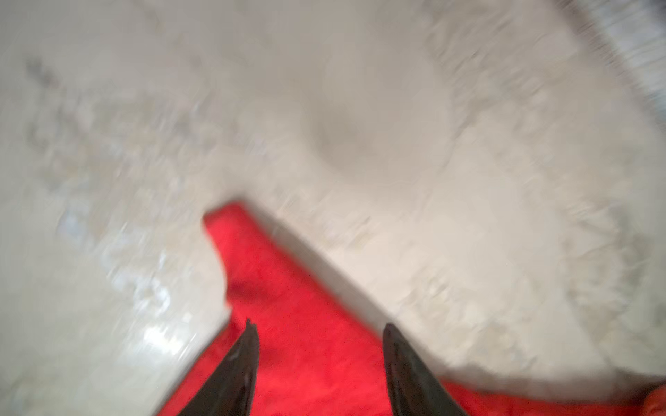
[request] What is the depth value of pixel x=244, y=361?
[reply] 70 millimeters, roughly.
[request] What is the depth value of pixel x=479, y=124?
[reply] 165 millimeters, roughly.
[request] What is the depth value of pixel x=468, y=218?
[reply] 168 millimeters, roughly.
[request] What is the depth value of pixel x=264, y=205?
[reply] 142 millimeters, roughly.
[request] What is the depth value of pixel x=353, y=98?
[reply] 148 millimeters, roughly.
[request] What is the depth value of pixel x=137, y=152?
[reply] 130 millimeters, roughly.
